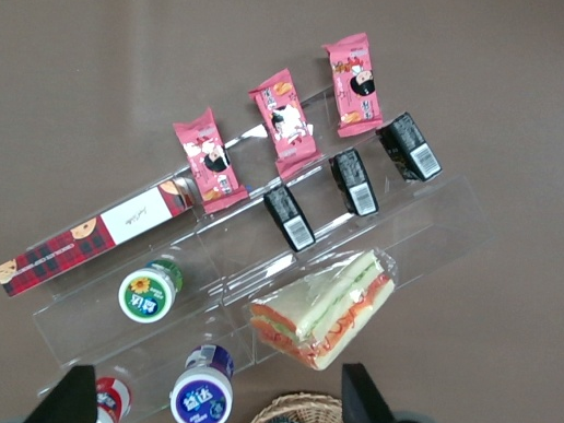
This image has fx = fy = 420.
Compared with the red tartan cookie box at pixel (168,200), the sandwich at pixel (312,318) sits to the right in the photo.
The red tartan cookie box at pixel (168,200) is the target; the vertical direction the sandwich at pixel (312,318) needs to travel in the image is up.
